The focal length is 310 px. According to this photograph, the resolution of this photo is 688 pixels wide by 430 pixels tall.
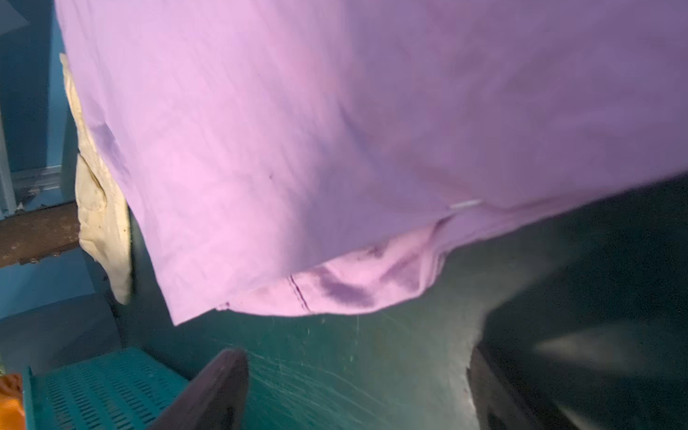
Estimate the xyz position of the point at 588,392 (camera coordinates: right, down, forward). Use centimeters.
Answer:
(6.2, 4.2, 8.1)

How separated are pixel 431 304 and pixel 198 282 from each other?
105 millimetres

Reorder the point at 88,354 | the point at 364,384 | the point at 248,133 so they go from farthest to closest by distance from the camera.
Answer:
the point at 88,354
the point at 364,384
the point at 248,133

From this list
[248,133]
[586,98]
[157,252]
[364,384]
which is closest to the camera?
[586,98]

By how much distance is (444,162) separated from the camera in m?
0.077

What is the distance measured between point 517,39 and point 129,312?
0.486 meters

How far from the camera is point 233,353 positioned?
93 millimetres

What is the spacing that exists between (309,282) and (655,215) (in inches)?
4.01

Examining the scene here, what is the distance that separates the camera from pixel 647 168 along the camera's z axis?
0.059 meters

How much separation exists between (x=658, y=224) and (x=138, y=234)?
0.367m

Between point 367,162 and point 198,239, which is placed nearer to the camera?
point 367,162

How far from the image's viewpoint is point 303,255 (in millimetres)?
110

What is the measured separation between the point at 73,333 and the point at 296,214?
1.754ft

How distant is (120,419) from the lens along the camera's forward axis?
0.240 m

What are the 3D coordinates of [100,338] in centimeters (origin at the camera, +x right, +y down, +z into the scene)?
(-36.3, 17.1, 48.4)

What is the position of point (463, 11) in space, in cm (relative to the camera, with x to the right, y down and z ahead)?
(2.7, -4.3, 6.8)

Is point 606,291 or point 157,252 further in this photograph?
point 157,252

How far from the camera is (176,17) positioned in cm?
11.8

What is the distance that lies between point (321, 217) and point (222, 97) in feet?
0.184

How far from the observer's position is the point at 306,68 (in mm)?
91

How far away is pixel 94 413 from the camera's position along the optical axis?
0.248 metres

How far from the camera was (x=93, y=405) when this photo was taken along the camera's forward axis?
260 mm

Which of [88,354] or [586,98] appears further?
[88,354]
